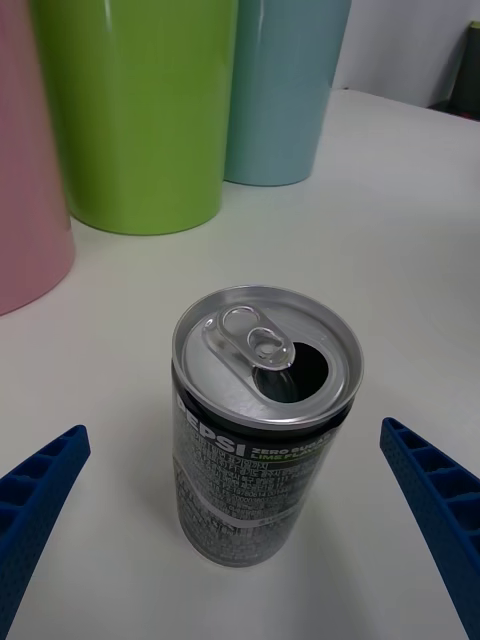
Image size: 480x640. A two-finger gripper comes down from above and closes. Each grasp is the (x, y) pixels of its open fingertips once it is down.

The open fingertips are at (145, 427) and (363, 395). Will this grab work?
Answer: Yes

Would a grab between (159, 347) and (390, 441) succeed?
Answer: Yes

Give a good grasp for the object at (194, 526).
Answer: [[143, 386], [374, 431]]

